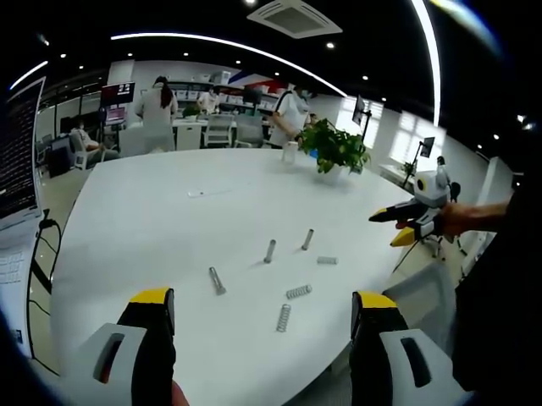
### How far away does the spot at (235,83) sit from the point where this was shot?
4868mm

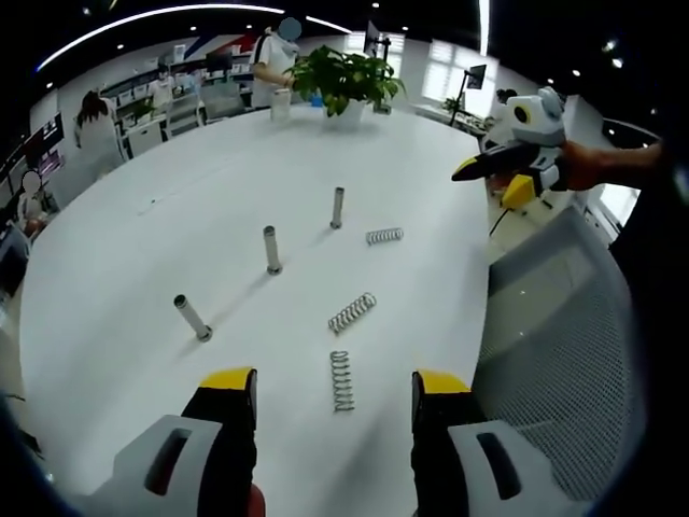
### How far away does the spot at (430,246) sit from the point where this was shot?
303mm

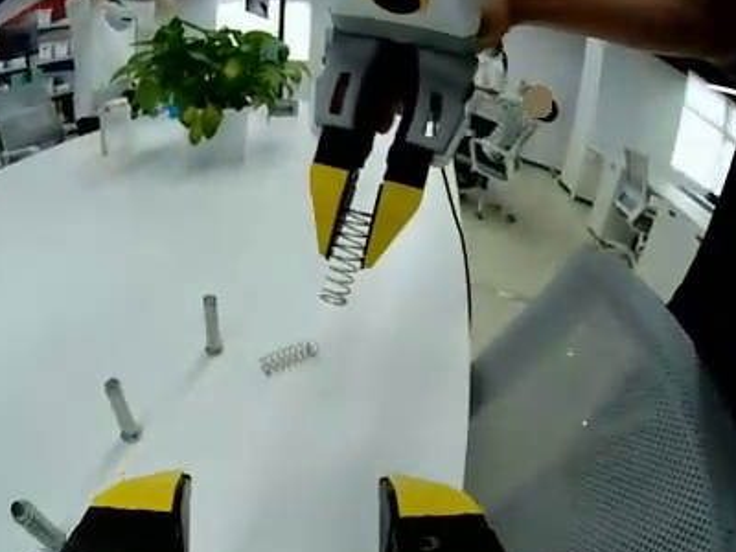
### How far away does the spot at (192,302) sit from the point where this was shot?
371mm

